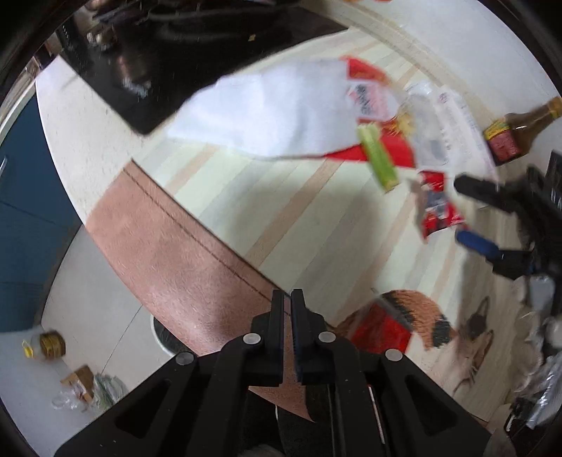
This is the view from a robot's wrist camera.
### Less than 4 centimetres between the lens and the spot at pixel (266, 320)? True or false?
false

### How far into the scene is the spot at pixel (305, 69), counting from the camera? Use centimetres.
16.5 centimetres.

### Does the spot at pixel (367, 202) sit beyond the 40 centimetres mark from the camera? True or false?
false

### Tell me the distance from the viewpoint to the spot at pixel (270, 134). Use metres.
0.151 metres.

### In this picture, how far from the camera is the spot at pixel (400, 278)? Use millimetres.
Depth: 152 millimetres.

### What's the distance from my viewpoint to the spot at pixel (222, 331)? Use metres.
Close to 0.125 metres.

